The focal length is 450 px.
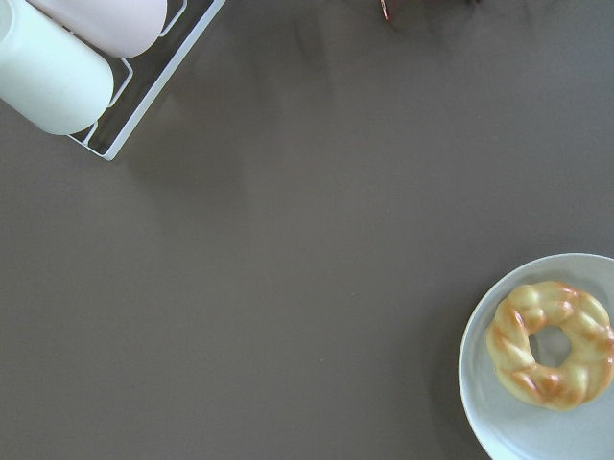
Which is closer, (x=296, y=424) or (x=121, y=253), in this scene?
(x=296, y=424)

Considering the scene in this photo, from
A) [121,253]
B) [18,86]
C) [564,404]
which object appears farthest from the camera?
[121,253]

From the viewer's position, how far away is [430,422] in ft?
1.25

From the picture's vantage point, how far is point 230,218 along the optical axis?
0.41m

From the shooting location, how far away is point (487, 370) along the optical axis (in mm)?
378

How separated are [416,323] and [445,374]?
49mm

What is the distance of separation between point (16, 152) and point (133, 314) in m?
0.20

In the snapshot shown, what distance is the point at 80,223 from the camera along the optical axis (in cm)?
41.8

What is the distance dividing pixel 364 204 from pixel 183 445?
26.5 centimetres

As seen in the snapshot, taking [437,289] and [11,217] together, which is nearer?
[437,289]

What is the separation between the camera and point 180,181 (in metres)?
0.42

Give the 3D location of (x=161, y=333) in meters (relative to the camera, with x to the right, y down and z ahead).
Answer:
(-0.131, 0.090, 0.401)

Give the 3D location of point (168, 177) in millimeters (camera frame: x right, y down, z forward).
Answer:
(-131, -52, 420)

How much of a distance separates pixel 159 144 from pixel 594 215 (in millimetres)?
404

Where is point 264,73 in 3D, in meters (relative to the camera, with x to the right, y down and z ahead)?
(-0.042, -0.153, 0.429)

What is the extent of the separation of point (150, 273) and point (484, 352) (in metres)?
0.30

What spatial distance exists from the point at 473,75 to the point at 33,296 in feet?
1.50

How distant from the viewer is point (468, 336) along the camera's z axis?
373 mm

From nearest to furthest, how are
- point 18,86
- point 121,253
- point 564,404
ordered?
point 18,86
point 564,404
point 121,253

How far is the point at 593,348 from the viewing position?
358 millimetres

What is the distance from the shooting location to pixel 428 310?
39.4cm

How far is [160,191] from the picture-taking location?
41.8 cm

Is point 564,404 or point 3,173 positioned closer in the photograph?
point 564,404
